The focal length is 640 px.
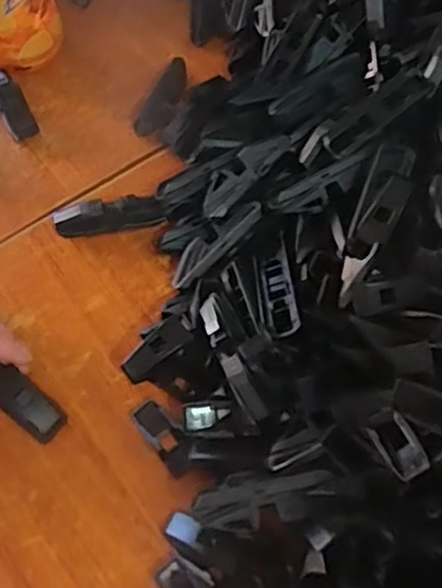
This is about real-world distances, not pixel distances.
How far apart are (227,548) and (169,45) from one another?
0.369m

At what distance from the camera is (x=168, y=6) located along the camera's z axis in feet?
1.740

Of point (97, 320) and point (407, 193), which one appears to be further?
point (97, 320)

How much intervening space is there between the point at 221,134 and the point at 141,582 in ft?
0.854

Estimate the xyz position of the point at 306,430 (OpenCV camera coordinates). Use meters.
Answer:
(0.042, 0.066, 0.351)

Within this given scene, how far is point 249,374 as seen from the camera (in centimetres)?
34.8

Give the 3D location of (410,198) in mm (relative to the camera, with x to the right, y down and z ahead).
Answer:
(103, -54, 364)

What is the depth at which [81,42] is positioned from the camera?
49.9 centimetres

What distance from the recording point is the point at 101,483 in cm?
36.7

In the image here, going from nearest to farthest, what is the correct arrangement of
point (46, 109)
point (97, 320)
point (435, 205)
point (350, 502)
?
1. point (350, 502)
2. point (435, 205)
3. point (97, 320)
4. point (46, 109)

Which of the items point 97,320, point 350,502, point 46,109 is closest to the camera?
point 350,502

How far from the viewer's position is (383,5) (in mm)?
421

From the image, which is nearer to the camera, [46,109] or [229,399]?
[229,399]

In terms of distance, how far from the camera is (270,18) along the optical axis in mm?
477

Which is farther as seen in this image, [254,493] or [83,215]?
[83,215]

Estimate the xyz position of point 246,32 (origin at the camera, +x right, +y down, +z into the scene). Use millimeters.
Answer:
(21, -207, 486)

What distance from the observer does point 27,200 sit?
43.2 centimetres

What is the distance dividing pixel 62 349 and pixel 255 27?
28.5cm

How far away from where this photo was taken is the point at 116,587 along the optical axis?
13.70 inches

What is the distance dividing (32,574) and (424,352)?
0.225 metres

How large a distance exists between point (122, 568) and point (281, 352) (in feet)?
0.444

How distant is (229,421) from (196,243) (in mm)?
106

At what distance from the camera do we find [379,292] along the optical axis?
1.130 ft
